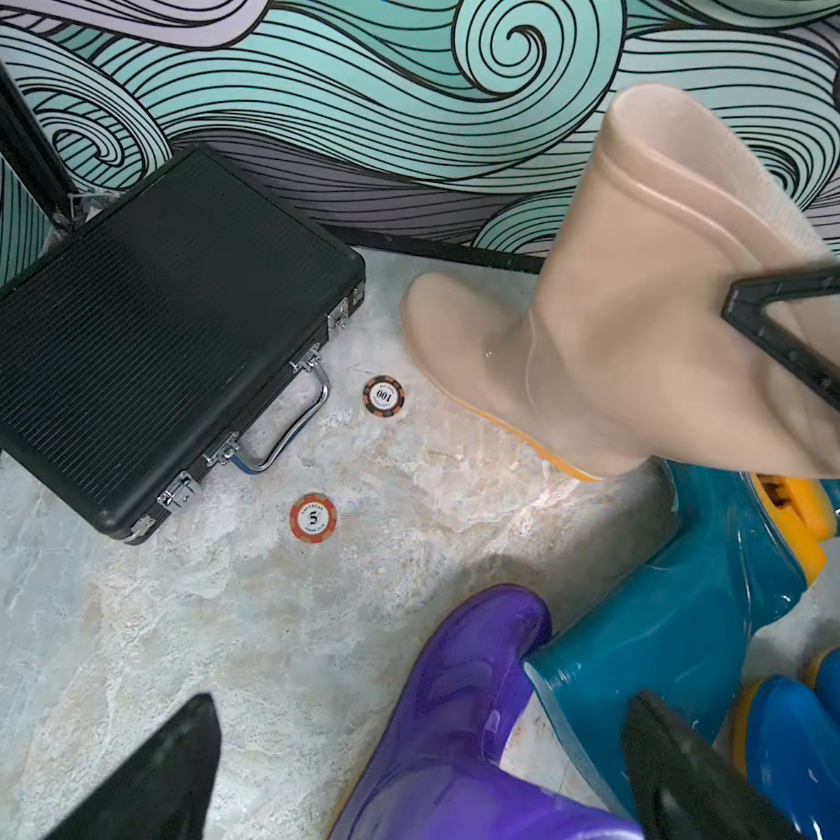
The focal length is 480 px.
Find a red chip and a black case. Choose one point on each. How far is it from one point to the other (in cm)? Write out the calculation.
Red chip: pixel (315, 513), depth ≈ 41.7 cm
Black case: pixel (140, 345), depth ≈ 38.5 cm
Offset across the image ≈ 18.8 cm
Depth offset = 41.7 − 38.5 = 3.2 cm
Distance = √(offset across the image² + depth offset²) = √(18.8² + 3.2²) = 19.1 cm
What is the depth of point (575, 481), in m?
0.463
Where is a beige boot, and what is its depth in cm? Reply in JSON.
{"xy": [623, 377], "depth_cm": 23.8}
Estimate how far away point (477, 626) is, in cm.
36.8
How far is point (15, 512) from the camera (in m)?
0.388
